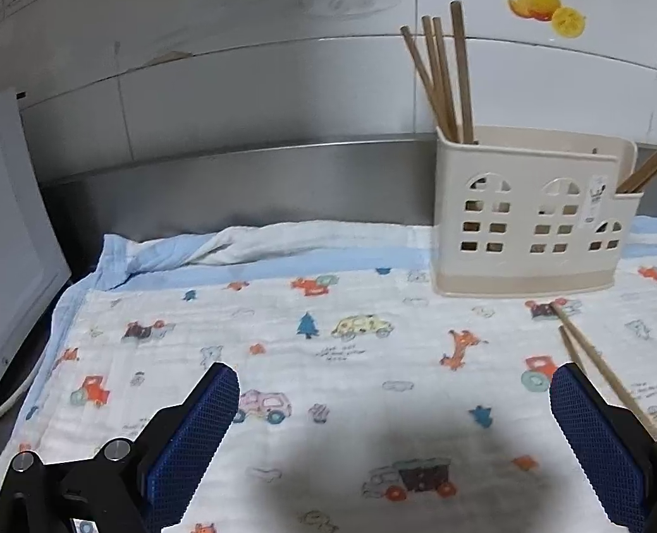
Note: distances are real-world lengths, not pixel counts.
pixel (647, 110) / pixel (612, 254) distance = 245 mm.
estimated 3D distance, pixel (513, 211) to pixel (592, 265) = 111 mm.
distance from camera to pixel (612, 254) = 299 mm.
